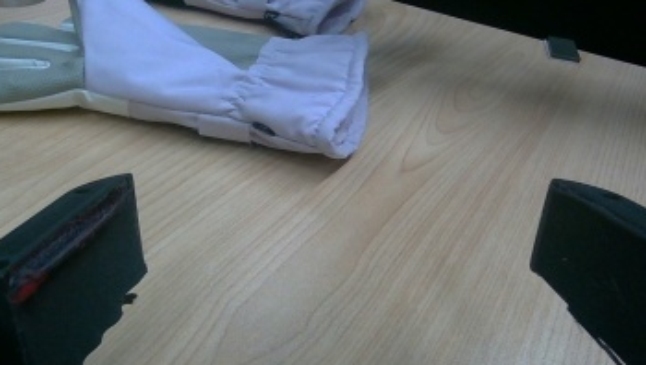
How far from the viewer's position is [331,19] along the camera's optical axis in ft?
1.060

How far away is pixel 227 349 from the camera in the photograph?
12.5 cm

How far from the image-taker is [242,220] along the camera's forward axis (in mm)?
169

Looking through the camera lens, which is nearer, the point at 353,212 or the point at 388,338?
the point at 388,338

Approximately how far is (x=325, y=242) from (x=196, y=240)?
0.052 metres

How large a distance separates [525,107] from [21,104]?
300mm

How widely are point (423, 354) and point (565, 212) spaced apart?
2.79 inches

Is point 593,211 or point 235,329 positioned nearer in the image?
point 593,211

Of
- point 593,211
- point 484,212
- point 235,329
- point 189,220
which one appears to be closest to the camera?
point 593,211

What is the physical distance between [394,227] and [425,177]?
41mm

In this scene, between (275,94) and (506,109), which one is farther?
(506,109)

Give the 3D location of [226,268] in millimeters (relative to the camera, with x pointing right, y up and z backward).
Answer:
(-37, -32, -149)

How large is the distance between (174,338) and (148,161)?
0.098m

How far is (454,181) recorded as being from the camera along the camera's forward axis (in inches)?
7.98

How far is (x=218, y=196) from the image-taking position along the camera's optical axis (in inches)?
7.02

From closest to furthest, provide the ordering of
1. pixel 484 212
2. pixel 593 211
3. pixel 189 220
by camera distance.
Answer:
pixel 593 211
pixel 189 220
pixel 484 212

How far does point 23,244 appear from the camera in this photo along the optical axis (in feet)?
0.192

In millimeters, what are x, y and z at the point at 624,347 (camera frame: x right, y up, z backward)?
(52, -29, -73)

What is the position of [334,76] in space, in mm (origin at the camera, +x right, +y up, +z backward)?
(6, 57, -215)

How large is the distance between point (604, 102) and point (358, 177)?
0.196m

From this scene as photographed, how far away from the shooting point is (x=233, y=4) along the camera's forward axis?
1.053ft

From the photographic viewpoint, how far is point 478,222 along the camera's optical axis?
0.597 ft

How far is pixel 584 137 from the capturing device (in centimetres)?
24.3
